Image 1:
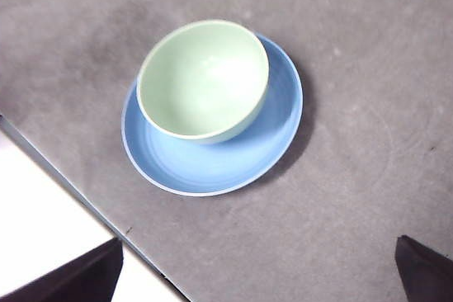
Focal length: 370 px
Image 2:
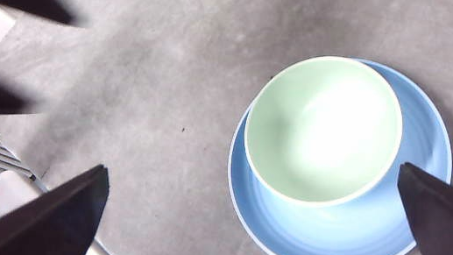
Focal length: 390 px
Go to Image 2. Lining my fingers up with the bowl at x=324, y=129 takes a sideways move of 7 cm right.
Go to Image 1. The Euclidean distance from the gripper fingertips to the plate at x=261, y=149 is 27 cm.
